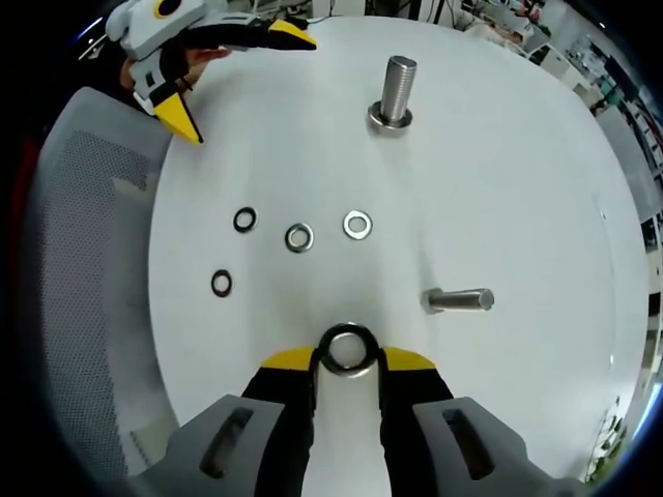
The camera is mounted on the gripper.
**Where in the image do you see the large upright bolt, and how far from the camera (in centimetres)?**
(394, 90), 11 cm

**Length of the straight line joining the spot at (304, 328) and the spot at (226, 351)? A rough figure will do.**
Approx. 6 cm

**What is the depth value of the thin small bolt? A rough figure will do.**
Approx. 9 cm

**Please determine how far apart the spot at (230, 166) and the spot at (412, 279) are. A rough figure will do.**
Approx. 16 cm

